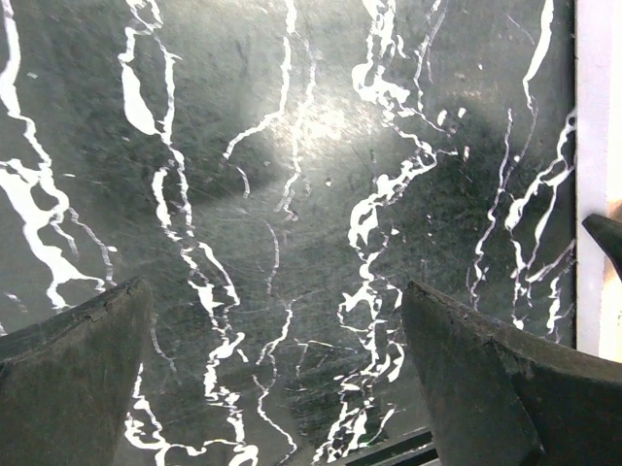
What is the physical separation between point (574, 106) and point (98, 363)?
26.9 centimetres

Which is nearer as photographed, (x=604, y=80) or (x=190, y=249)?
(x=190, y=249)

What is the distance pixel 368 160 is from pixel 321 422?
0.19m

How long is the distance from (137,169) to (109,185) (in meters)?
0.01

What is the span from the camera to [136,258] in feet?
0.63

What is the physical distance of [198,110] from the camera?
17.2 centimetres

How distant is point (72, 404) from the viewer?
0.292ft

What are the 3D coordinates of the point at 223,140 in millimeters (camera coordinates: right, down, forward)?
(-39, -40, 182)

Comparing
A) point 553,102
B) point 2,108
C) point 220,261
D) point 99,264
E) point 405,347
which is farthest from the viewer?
point 405,347

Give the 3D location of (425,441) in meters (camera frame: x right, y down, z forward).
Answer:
(0.096, 0.177, 0.359)

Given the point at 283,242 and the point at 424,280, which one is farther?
the point at 424,280

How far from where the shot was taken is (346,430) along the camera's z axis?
1.024ft

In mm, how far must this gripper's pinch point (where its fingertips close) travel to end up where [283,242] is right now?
69

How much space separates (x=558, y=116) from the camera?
0.804ft

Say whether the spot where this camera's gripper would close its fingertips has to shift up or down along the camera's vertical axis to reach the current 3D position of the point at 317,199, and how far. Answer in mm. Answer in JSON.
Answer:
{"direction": "up", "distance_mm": 36}

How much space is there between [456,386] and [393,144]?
0.14m

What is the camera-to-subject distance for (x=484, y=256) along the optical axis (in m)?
0.28

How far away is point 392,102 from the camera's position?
203 mm

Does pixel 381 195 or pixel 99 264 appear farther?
pixel 381 195

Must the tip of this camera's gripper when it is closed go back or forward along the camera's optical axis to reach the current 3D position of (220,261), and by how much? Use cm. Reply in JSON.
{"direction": "forward", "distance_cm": 6.0}

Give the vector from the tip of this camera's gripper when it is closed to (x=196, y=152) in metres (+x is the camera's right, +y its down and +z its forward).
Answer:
(-0.037, -0.054, 0.031)

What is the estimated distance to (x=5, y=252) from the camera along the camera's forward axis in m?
0.17

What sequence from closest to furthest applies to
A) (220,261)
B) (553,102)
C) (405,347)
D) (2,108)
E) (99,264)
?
1. (2,108)
2. (99,264)
3. (220,261)
4. (553,102)
5. (405,347)

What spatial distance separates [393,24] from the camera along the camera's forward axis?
0.19m

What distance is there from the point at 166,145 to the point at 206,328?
10.3 cm

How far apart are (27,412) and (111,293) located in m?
0.05

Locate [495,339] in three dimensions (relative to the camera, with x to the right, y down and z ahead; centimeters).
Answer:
(3.9, 2.3, 9.2)
